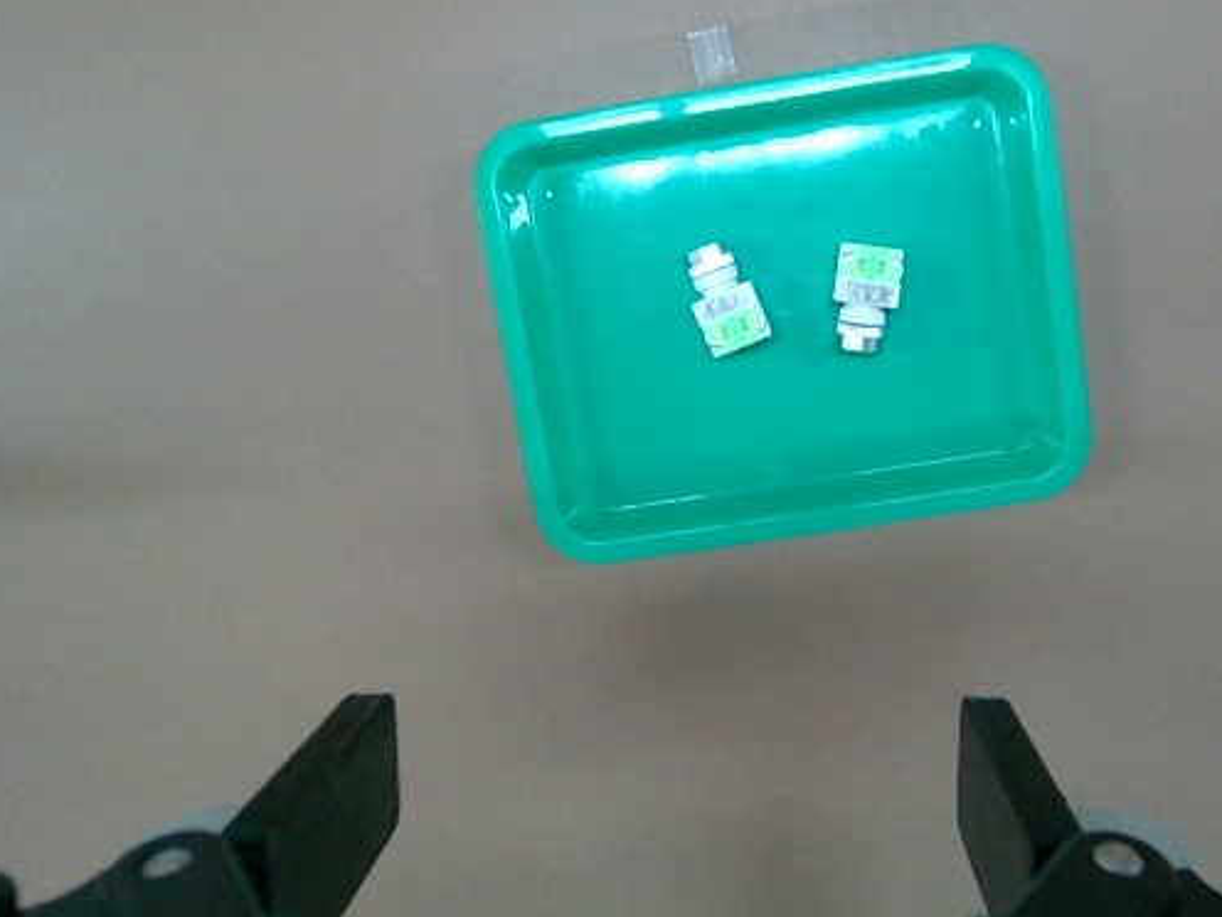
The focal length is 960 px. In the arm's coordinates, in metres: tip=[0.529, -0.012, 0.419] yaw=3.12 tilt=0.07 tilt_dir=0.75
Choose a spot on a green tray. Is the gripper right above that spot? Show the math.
Green tray: pixel (666, 447)
Spot straight below the gripper: (759, 365)
Error right in the picture ≈ -0.059 m
Error up in the picture ≈ -0.051 m
Picture right, in the arm's axes = (cos(yaw), sin(yaw)) = (cos(3.12), sin(3.12)) = (-1.000, 0.022)
Picture up, in the arm's axes = (-sin(yaw), cos(yaw)) = (-0.022, -1.000)
Move = error right × picture right + error up × picture up = -0.059 × (-1.000, 0.022) + (-0.051) × (-0.022, -1.000) = (0.060, 0.050) m
Goal = tip + move = (0.529, -0.012) + (0.060, 0.050) = (0.589, 0.038) m
Length of the move = √(0.060² + 0.050²) = 0.078 m
Lined up (within 0.02 m)? 0.078 ≥ 0.02, so no
